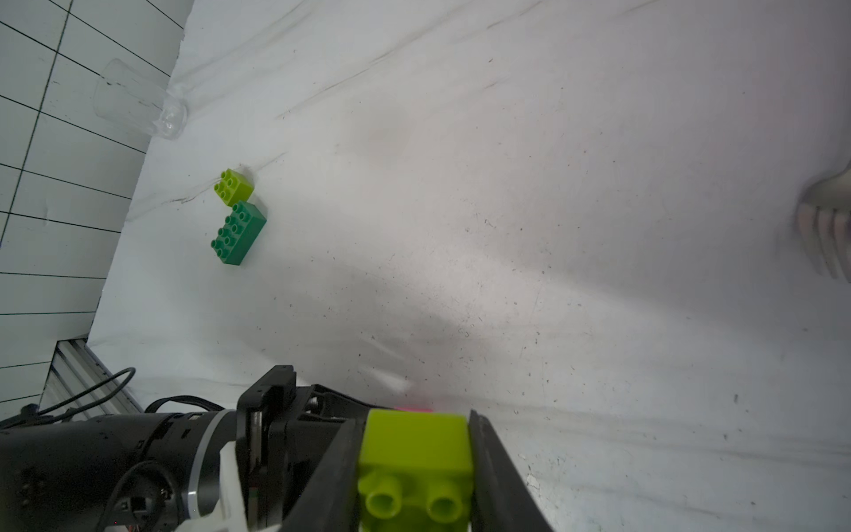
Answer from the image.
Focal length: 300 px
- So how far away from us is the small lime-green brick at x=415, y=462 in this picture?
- about 7.5 centimetres
